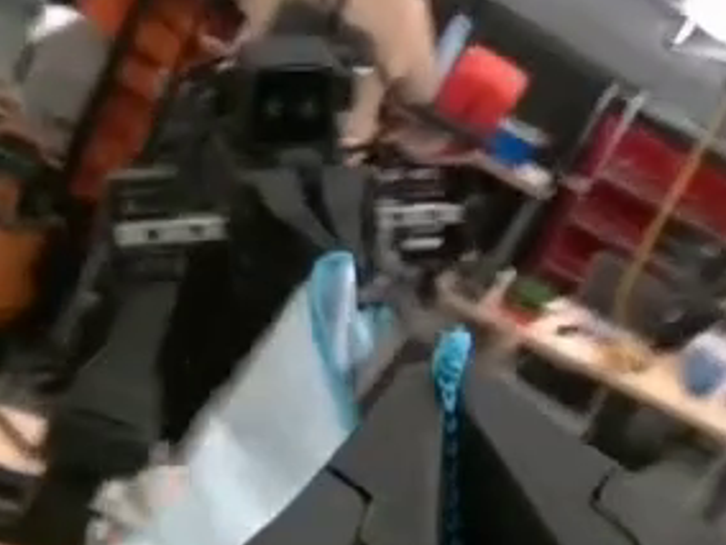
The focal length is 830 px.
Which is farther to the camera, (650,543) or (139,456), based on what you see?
(139,456)

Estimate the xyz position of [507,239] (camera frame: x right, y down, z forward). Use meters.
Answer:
(0.890, -0.207, 5.117)

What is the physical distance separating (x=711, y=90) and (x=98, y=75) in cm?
381.2

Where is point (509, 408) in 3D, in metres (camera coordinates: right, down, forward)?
(0.016, 0.015, 0.089)

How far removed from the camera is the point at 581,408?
2638 mm

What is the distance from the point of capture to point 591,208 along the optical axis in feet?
16.359

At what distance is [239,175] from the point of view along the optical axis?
377 millimetres

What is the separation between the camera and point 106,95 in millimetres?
2530

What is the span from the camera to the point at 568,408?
2640 millimetres

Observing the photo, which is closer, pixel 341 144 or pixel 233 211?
pixel 233 211

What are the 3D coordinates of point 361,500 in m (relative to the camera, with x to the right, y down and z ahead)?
(0.000, 0.019, 0.068)

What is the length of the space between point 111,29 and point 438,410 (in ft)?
8.679

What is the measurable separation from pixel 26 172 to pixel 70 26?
0.567 metres

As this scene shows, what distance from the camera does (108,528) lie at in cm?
70.5

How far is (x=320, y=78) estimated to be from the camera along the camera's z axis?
39.3 centimetres

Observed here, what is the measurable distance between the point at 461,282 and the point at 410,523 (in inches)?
99.70

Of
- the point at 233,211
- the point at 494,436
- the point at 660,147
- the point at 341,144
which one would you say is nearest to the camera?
the point at 494,436

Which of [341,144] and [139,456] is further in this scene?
[139,456]

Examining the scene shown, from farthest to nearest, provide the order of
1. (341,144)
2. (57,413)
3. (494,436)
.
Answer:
(57,413) → (341,144) → (494,436)

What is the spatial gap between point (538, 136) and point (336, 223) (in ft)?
15.989

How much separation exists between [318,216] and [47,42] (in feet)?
8.143

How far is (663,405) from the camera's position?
2.583 metres

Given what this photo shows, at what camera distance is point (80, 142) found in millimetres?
2542
